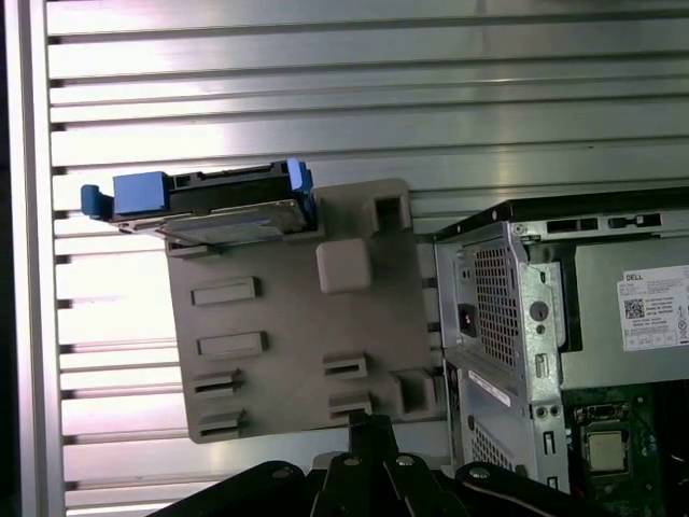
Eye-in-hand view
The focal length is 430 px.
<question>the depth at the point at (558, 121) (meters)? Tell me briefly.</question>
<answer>0.390 meters or so.</answer>
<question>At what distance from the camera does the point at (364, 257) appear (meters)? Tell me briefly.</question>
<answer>0.236 meters, roughly.</answer>
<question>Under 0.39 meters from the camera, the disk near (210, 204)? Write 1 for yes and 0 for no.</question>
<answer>1</answer>
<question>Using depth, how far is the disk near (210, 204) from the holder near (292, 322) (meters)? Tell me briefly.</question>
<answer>Roughly 0.168 meters in a straight line.</answer>
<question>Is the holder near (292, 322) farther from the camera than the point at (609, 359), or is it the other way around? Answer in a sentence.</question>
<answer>That would be the holder near (292, 322).</answer>
